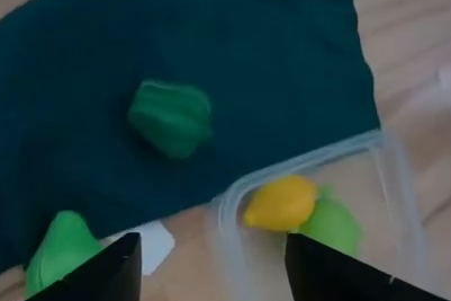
Suppose the light green toy at <69, 247> stays put and the gripper edges left from the camera's view. Does the gap between them shrink?
Yes
Which side of the yellow lemon toy at <281, 207>, right or left from the camera's view, is nearer to the light green toy at <69, 247> for a hand to reach in?
Left
